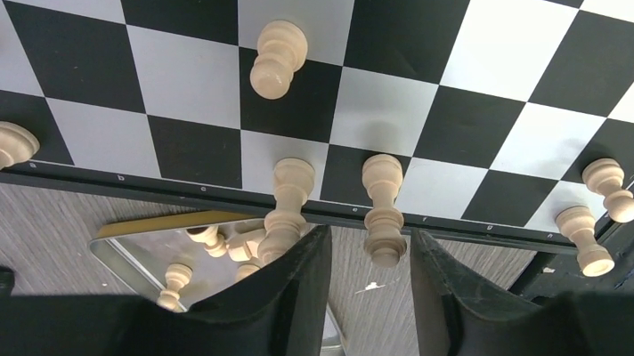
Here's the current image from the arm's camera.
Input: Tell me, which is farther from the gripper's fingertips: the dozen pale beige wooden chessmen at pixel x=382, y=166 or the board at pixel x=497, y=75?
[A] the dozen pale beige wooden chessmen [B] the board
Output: [B]
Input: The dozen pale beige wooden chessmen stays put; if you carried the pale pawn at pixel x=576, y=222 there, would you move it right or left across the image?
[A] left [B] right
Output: [A]
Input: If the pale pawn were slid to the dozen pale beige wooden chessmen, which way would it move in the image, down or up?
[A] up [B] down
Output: [A]
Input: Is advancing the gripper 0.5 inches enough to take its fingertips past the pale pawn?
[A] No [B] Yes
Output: [A]
